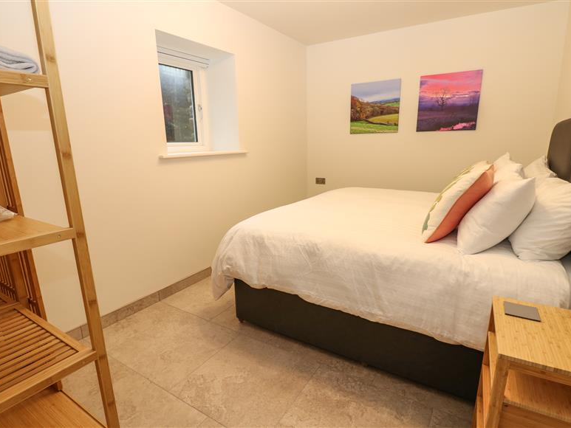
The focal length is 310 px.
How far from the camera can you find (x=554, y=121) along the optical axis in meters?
2.78

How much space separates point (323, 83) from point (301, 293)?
2.98 metres

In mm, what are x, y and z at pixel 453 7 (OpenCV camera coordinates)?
(1478, -1819, 2747)

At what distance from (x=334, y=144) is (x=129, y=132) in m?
2.46

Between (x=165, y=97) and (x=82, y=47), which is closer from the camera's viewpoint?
(x=82, y=47)

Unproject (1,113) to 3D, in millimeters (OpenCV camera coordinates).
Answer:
(-1001, -355, 1101)

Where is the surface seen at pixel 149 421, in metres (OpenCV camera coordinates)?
(-0.59, 0.90, 1.35)

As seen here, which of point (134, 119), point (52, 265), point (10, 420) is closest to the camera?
point (10, 420)

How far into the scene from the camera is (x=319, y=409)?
140 cm

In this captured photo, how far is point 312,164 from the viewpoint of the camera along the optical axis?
406 centimetres

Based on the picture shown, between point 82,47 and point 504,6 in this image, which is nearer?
point 82,47

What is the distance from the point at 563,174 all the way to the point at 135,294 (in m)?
2.80

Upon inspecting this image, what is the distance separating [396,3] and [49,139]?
2809 mm

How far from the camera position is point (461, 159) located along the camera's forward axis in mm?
3186

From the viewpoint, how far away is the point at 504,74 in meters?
2.89

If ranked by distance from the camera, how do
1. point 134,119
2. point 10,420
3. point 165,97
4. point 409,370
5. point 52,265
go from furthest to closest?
point 165,97 → point 134,119 → point 52,265 → point 409,370 → point 10,420

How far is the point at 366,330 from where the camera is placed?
154 centimetres

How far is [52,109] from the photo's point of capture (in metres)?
0.85

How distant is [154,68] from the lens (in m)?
2.15

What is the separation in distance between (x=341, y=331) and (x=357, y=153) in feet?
8.38

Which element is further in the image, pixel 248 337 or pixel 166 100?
pixel 166 100

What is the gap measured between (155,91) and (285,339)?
1877mm

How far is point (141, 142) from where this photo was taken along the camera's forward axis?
2.13 metres
